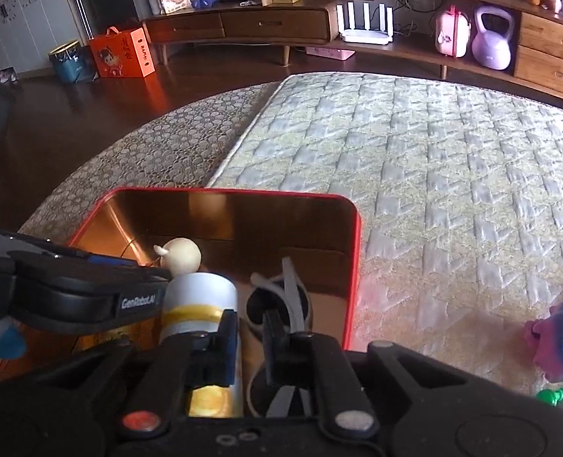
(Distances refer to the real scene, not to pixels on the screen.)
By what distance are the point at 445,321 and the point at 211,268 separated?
0.557 ft

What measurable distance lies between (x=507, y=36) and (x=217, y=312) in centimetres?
157.8

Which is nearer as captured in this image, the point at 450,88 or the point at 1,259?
the point at 1,259

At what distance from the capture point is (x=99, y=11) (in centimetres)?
187.9

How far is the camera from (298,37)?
1556 mm

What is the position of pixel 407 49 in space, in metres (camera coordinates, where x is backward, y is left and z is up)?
(-1.411, -0.580, 0.797)

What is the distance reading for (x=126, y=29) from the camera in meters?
1.90

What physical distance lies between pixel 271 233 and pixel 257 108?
25.1 centimetres

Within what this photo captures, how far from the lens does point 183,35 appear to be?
1.80 m

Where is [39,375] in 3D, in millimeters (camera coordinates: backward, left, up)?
(-61, 52, -32)

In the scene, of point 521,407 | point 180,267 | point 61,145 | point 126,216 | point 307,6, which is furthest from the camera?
point 61,145

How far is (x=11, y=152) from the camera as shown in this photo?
65.41 inches

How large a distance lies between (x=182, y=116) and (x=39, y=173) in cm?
140.5

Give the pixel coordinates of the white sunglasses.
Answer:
(281, 295)

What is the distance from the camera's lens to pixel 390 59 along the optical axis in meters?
1.63

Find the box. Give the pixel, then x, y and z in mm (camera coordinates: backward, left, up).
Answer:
[353, 266], at (-180, -37, -19)

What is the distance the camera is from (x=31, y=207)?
1248 millimetres

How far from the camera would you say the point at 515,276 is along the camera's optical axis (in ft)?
0.76

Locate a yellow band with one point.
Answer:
(193, 315)

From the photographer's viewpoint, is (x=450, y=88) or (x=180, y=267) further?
(x=450, y=88)
